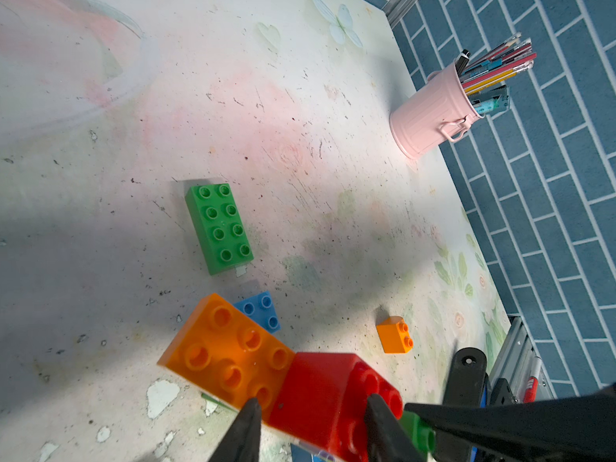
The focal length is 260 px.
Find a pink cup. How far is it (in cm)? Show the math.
Pixel: (437, 114)
Opposite edges: (418, 90), (445, 140)
Span in pixels = sqrt((445 - 418)^2 + (140 - 90)^2) = 57 px
Actual span: about 8.7 cm
Distance from the camera = focal length * actual span / span in pixels = 260 * 8.7 / 57 = 39.7 cm
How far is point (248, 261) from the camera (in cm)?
21.3
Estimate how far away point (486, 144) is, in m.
0.577
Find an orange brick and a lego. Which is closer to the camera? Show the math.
Orange brick: pixel (223, 351), depth: about 10.3 cm
Lego: pixel (215, 215), depth: about 20.3 cm
Comparison: 10.3 < 20.3
Answer: orange brick
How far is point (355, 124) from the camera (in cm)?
39.2
